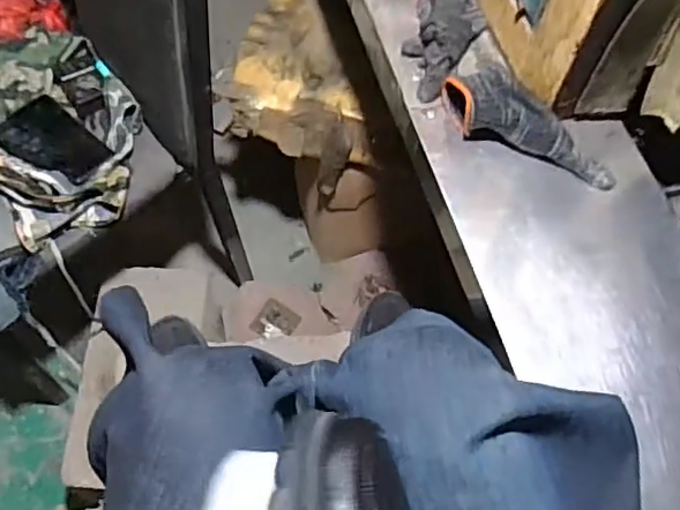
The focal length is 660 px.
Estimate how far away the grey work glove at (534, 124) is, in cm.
66.0
